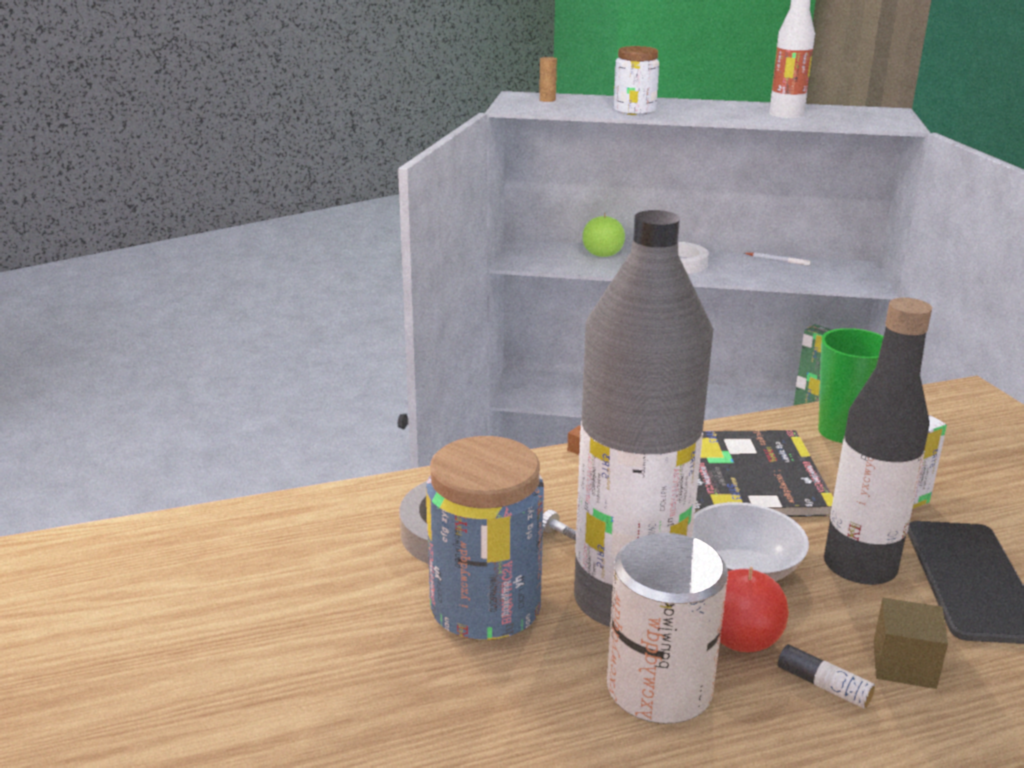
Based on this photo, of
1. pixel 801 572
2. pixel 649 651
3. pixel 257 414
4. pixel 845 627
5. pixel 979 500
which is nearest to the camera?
pixel 649 651

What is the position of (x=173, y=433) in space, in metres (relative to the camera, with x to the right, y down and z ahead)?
(-0.838, 0.123, 2.647)

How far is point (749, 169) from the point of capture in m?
2.035

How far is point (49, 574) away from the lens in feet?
2.832

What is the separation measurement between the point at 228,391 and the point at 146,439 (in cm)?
29.2

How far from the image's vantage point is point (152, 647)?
787 millimetres

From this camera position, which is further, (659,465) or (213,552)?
(213,552)

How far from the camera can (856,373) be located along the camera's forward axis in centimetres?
101.7

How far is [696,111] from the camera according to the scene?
6.264 feet

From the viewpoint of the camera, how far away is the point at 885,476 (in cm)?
81.4

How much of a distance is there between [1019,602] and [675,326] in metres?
0.375

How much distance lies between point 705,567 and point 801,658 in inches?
4.86

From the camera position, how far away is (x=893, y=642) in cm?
74.7

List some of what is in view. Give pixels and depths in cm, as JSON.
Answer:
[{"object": "block", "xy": [910, 643], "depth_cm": 74.4}, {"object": "bottle", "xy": [882, 454], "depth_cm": 80.7}]

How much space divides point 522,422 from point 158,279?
5.726 ft

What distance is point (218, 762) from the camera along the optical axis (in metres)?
0.690

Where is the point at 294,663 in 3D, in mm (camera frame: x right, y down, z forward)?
(-157, 202, 773)

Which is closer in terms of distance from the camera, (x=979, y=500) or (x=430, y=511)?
(x=430, y=511)
